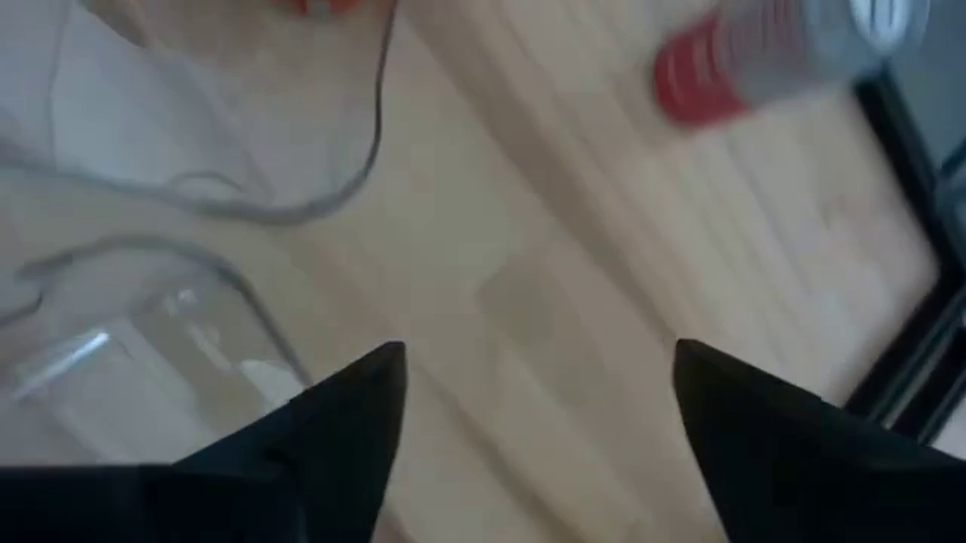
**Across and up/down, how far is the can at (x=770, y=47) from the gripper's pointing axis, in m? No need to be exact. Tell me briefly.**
The gripper should go 0.13m right and 0.08m up.

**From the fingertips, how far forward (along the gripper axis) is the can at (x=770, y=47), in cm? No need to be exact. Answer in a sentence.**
Along where the gripper points, the separation between its tips and the can at (x=770, y=47) is 17cm.

